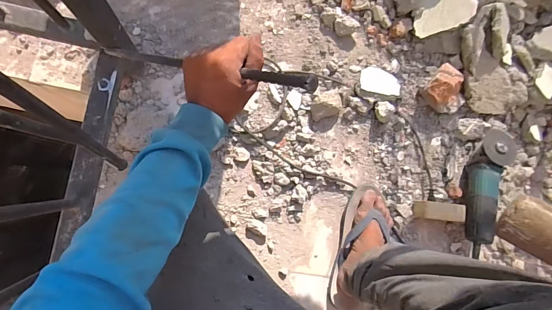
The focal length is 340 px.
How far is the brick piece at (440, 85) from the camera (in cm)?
81.0
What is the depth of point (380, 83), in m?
0.79
